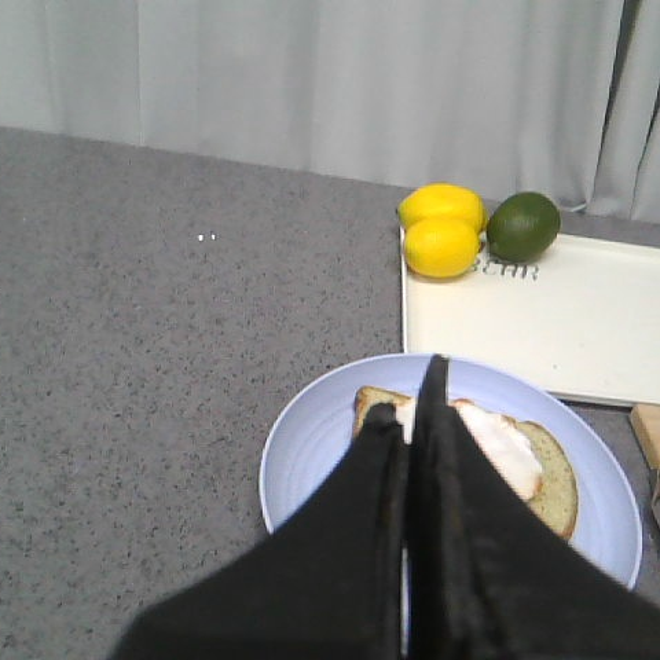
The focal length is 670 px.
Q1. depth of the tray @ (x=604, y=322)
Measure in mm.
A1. 628 mm

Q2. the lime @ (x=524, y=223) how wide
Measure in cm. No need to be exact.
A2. 8 cm

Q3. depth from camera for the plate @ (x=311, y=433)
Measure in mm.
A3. 429 mm

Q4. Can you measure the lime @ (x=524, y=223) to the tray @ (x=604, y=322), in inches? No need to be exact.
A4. 5 in

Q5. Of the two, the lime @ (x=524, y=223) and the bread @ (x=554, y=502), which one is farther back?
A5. The lime

